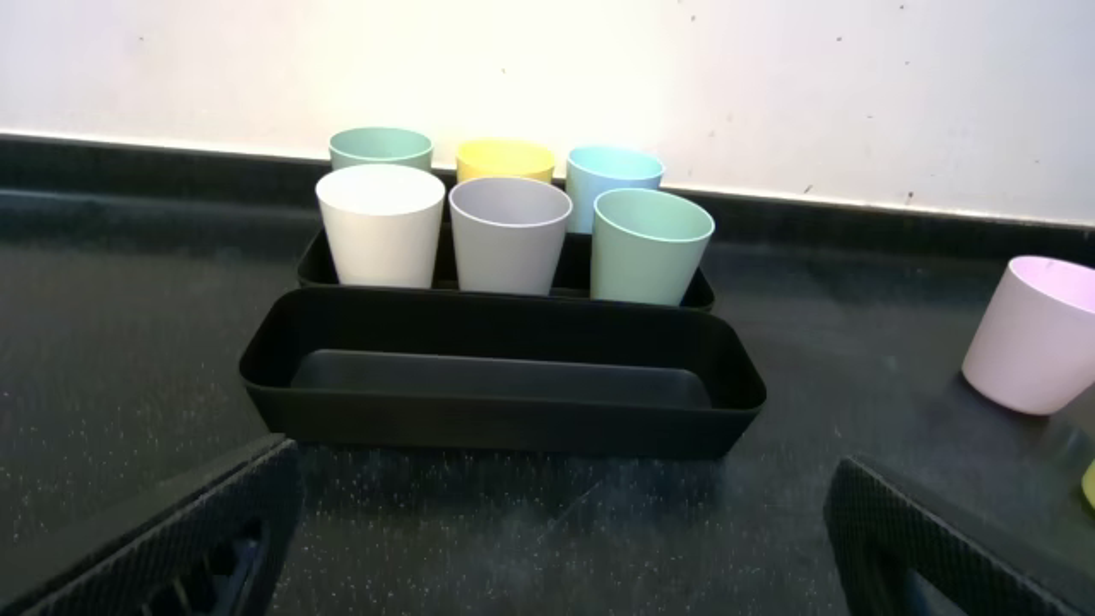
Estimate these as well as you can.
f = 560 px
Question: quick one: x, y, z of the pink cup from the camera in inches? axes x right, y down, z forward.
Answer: [12.8, 0.7, 14.1]

